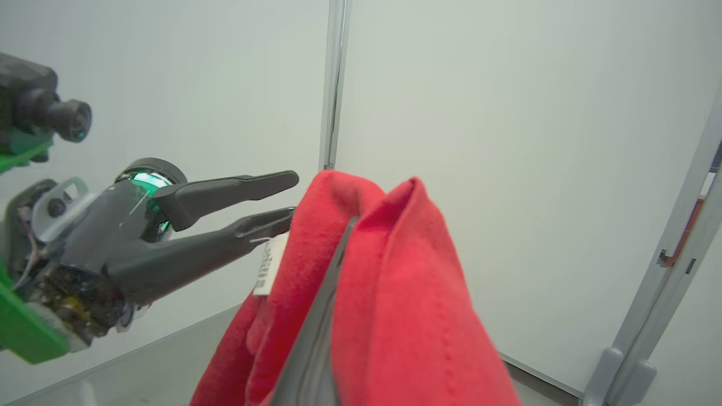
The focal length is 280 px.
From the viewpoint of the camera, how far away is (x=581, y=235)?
65.5 centimetres

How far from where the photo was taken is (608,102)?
1.937 feet

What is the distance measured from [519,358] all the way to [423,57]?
3.026ft

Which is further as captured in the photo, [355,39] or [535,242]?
[355,39]

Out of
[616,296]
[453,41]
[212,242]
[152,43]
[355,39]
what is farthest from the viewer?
[355,39]

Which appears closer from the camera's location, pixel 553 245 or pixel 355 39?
pixel 553 245

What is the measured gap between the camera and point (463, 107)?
0.78m

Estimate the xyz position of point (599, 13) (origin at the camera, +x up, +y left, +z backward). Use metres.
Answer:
(0.419, -0.529, -0.576)

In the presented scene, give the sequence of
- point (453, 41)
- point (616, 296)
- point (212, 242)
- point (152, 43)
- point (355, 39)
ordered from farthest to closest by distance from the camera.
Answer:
1. point (355, 39)
2. point (453, 41)
3. point (616, 296)
4. point (152, 43)
5. point (212, 242)

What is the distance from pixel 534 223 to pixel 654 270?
0.841 ft

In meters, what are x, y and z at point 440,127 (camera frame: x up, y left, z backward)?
(0.225, -0.240, -0.823)

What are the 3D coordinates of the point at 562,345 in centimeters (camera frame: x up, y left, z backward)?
(-37.8, -53.3, -70.8)

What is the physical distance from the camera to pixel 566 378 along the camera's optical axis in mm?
710

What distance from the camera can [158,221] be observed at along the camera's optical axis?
0.533 ft

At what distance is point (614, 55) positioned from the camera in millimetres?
572

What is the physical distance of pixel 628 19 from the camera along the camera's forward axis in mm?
548

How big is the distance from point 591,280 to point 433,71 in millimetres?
691

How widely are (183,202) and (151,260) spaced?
4.8 cm

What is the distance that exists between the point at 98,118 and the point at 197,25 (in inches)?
11.19

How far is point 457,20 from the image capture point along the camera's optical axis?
74.9cm

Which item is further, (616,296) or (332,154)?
(332,154)

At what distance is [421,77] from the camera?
83.4 cm

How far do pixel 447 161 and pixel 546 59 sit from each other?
341 mm
